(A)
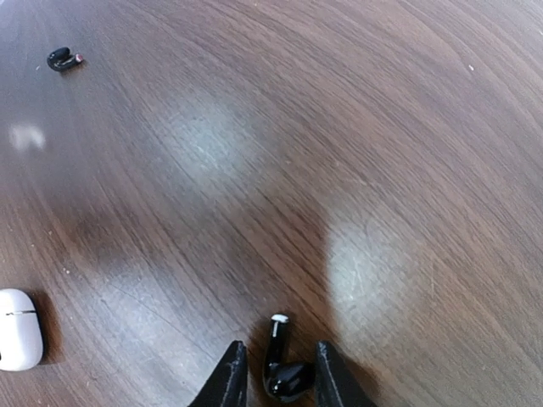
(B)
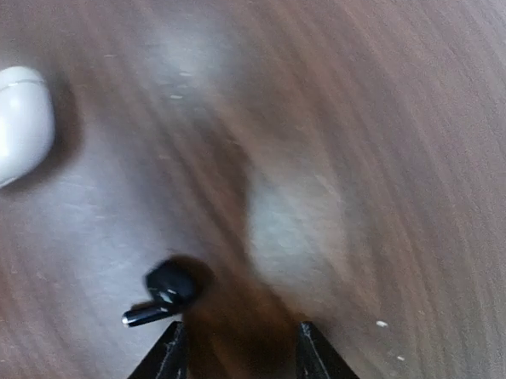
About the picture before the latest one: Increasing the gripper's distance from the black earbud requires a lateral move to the right.
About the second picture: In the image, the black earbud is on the left.
